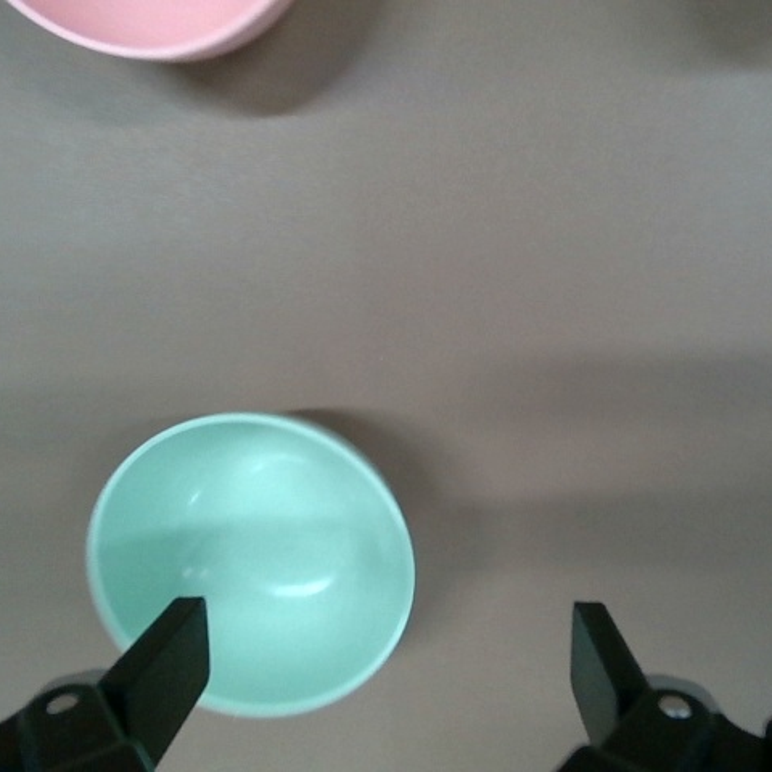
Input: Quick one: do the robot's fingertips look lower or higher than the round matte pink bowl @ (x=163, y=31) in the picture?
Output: lower
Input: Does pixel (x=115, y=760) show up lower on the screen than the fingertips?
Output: yep
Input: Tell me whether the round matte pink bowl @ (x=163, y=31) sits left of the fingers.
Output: yep
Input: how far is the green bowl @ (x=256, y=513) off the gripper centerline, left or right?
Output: left: 7.4 cm
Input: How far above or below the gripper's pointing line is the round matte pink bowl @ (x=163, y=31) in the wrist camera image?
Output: up: 19.0 cm
